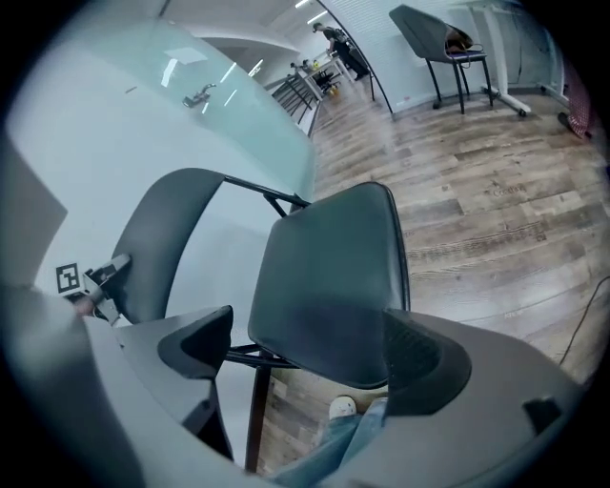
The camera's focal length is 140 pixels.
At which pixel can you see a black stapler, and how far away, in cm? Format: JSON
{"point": null, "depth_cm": null}
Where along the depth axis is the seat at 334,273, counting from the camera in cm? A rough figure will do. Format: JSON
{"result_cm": 27}
